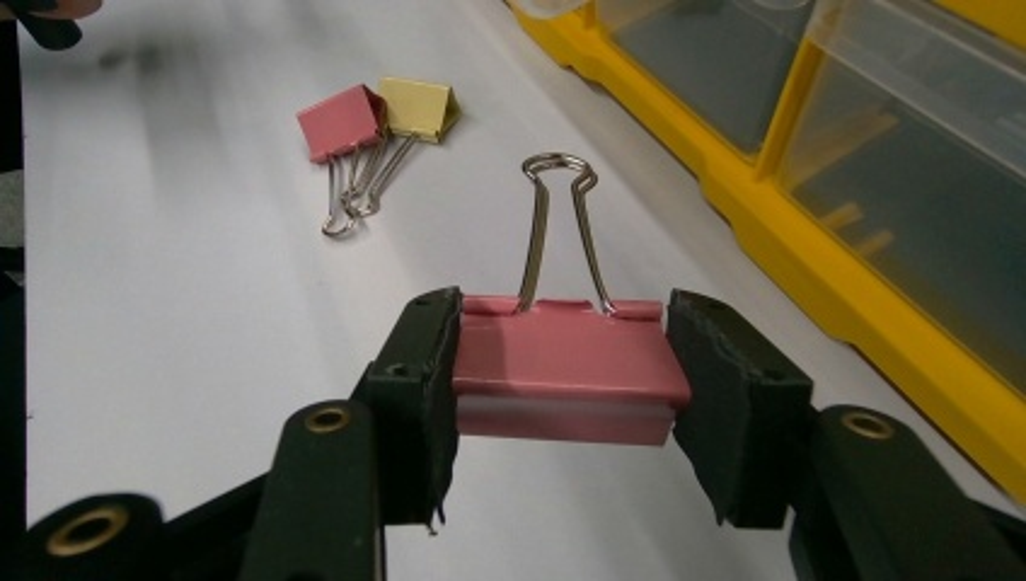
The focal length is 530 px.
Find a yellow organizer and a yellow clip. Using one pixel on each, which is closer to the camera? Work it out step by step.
Yellow organizer: at (918, 64), depth ≈ 11.5 cm
Yellow clip: at (422, 102), depth ≈ 26.1 cm
Comparison: 11.5 < 26.1
Closer: yellow organizer
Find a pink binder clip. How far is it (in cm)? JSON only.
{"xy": [567, 374], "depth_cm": 7.9}
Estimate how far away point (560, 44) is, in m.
0.27
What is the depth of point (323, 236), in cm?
25.0
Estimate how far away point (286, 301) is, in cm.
23.5
